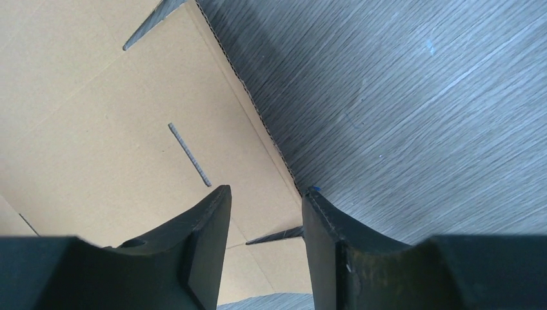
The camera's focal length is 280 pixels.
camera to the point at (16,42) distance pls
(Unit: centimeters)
22.2 cm
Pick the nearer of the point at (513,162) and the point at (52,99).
the point at (513,162)
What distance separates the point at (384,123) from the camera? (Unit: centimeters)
17.3 cm
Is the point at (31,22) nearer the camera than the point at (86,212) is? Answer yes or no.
yes
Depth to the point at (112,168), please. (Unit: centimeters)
25.1 cm
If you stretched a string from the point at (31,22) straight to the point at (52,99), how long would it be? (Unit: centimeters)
6.0 cm
